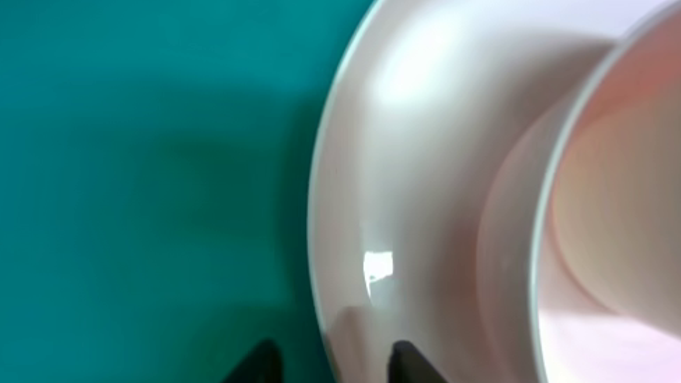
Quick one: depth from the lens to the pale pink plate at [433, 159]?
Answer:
12.3 centimetres
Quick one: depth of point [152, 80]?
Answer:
11.9 centimetres
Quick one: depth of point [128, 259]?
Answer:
11.5 centimetres
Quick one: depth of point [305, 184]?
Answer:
12.3 centimetres
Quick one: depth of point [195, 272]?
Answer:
11.7 centimetres
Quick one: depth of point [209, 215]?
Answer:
11.9 centimetres
